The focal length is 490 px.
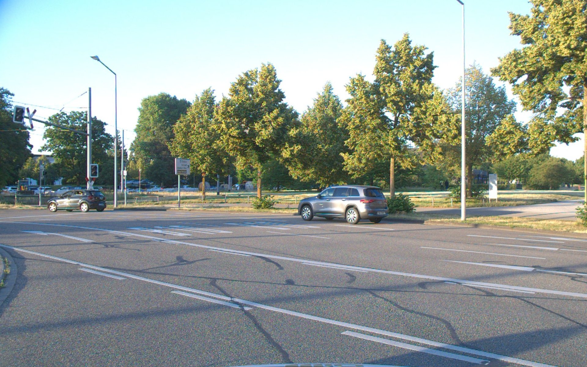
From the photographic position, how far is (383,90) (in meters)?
25.8

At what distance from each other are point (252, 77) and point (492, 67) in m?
17.3

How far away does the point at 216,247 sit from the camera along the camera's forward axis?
12374 millimetres

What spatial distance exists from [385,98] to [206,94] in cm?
2399

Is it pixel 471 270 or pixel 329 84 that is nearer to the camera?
pixel 471 270

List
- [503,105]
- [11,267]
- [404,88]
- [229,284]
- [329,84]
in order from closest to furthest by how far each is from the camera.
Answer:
[229,284] → [11,267] → [404,88] → [503,105] → [329,84]

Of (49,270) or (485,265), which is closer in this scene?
(49,270)

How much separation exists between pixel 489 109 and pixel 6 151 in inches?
2003

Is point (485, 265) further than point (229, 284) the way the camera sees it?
Yes

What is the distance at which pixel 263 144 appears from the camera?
31.7 m

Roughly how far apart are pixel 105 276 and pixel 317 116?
3173 centimetres

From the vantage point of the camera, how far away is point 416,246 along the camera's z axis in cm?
1301

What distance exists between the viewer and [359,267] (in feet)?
31.3

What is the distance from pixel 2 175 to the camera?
5761 centimetres

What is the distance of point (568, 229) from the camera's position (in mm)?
18008

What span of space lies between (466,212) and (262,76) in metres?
15.5

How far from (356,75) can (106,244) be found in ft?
53.1

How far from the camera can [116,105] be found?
121 ft

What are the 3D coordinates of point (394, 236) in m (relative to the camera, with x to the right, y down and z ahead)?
(3.08, 1.72, 15.79)

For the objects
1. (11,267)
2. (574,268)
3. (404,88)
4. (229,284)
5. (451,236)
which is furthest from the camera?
(404,88)

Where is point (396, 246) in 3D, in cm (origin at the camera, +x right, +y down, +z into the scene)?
(260, 166, 1307)

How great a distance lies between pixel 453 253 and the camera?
39.2ft

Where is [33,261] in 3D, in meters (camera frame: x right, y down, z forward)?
(-5.32, 1.54, 9.91)
